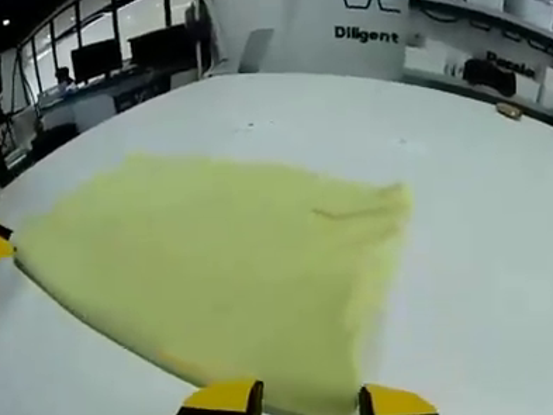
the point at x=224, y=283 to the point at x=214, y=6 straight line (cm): 269.2
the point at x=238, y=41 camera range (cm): 224.4
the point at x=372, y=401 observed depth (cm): 8.2
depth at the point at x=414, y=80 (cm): 194.5
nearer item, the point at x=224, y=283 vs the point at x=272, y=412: point at x=272, y=412
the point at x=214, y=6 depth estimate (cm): 210.4
